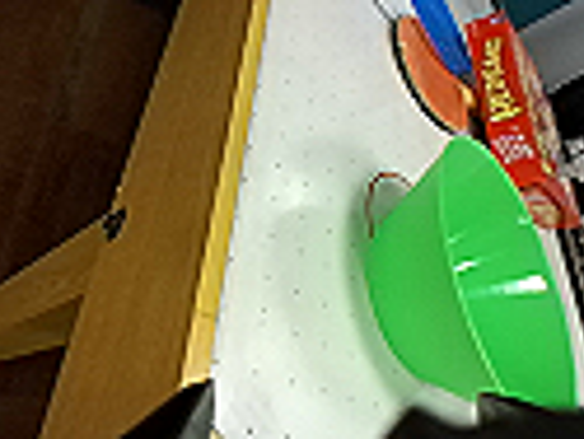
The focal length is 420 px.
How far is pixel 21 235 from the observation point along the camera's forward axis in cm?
85.8

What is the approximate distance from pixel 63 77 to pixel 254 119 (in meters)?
1.00

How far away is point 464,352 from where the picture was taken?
22.9cm

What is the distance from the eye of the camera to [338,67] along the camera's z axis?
375mm

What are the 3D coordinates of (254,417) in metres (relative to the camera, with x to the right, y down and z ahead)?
(-0.018, 0.094, 0.201)

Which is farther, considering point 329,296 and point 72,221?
point 72,221

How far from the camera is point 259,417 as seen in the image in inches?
7.96

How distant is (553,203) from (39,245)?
94.3 centimetres

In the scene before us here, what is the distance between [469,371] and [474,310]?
0.15 metres

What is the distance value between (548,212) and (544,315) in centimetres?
34.6

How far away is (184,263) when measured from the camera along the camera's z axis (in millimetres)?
196

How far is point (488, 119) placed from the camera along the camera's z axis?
22.65 inches

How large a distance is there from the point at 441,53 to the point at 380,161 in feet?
0.90

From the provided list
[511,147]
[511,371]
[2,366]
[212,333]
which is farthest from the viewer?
[2,366]

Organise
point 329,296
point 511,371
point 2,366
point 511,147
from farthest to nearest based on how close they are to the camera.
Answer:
point 2,366 → point 511,147 → point 511,371 → point 329,296

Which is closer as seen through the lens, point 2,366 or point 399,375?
point 399,375

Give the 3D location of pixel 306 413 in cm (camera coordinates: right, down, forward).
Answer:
(0.7, 10.3, 22.5)

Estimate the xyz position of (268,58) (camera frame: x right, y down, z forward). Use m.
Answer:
(-0.017, -0.115, 0.301)

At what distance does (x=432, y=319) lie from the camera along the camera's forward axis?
242 millimetres

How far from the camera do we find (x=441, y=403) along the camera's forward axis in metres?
0.32

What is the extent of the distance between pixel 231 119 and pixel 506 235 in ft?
0.88

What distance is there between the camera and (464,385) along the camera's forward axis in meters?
0.25
